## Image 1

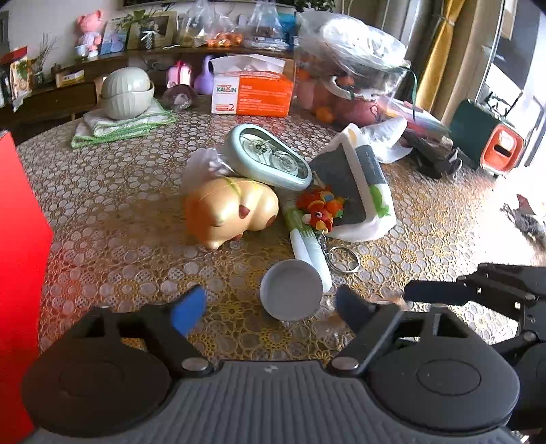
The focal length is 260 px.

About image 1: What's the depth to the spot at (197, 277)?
About 6.8 in.
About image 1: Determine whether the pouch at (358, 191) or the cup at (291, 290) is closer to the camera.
The cup.
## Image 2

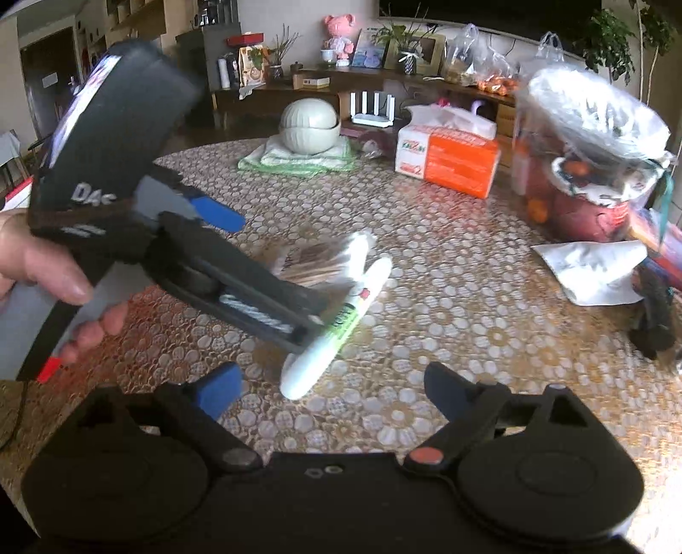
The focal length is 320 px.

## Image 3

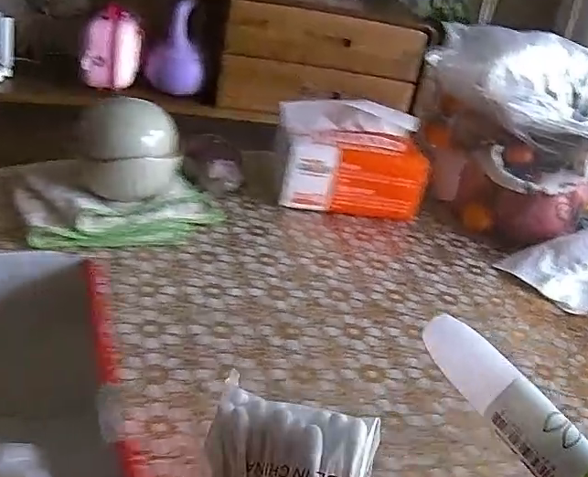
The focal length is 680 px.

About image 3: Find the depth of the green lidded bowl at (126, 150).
About 21.2 in.
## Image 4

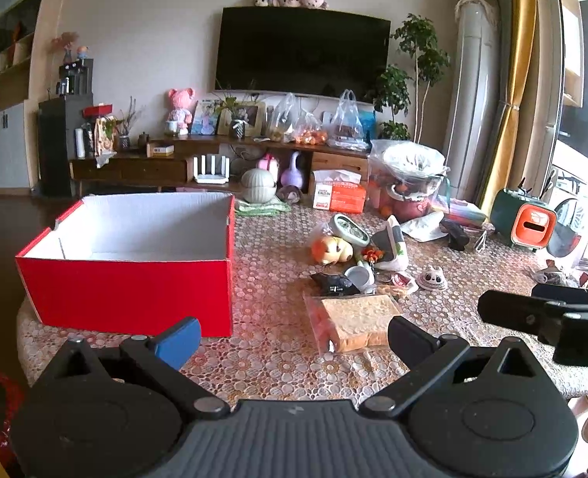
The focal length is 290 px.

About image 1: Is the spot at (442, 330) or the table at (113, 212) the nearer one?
The spot at (442, 330).
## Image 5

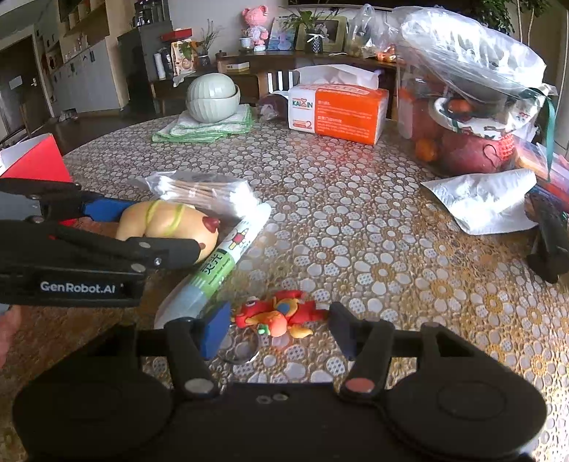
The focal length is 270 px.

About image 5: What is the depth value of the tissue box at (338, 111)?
About 13.1 in.
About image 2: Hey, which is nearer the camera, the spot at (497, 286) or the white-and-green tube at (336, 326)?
The white-and-green tube at (336, 326).
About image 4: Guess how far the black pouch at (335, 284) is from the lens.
About 15.6 in.
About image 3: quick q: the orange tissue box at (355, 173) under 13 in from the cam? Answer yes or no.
No.
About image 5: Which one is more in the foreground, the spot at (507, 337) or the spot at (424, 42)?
The spot at (507, 337).
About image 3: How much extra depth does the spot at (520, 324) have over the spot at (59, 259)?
About 9.0 in.
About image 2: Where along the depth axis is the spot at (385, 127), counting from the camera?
About 61.6 in.
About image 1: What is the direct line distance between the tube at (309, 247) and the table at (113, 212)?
About 7.0 in.
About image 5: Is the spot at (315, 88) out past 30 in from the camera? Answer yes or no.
No.
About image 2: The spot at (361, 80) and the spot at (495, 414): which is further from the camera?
The spot at (361, 80).
